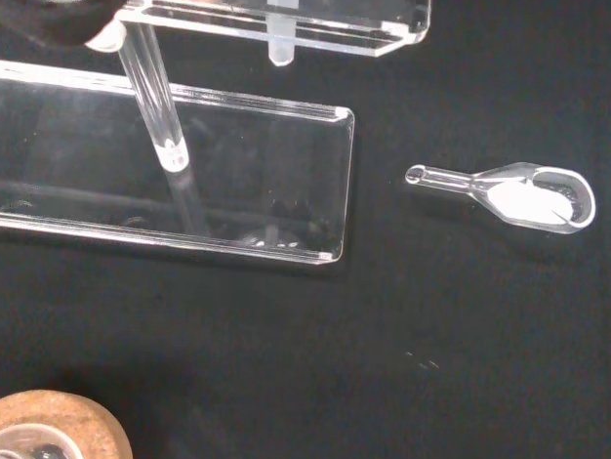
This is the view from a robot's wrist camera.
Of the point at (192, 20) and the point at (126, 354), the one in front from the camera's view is the point at (192, 20).
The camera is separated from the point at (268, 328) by 31.5 centimeters.
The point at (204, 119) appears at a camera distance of 35.1 centimeters.
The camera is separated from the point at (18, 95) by 34.7 centimeters.
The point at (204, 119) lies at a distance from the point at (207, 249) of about 8.0 centimeters.
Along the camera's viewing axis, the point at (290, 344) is 31.4 centimeters out.
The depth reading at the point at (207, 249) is 32.6 centimeters.
